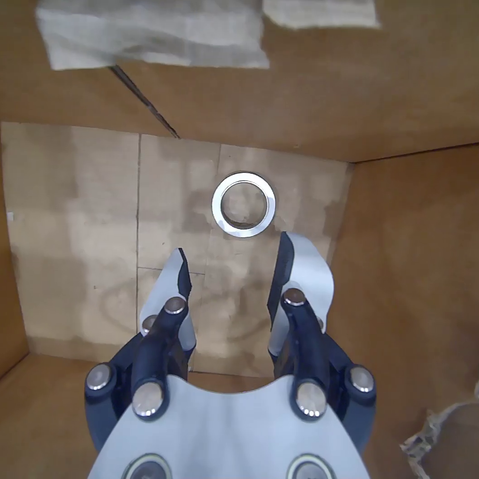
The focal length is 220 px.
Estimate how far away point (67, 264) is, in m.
0.200
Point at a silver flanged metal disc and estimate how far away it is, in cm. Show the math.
Pixel: (237, 178)
Edge pixels: (243, 172), (243, 237)
Span in the image = 237 − 172 = 65 px
True span ≈ 5.5 cm
Depth = focal length × true span ÷ span in the image = 220 × 5.5 ÷ 65 = 18.6 cm
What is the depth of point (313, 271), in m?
0.095
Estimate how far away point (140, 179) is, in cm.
18.6
